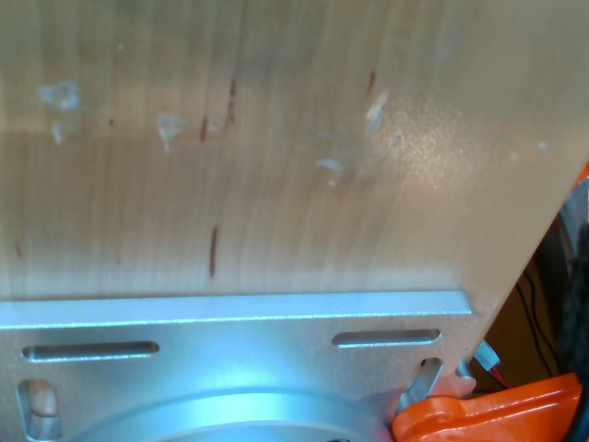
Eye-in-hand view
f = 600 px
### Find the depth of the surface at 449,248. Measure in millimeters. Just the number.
160

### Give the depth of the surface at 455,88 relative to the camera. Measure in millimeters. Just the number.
128

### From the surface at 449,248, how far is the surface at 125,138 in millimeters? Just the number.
89

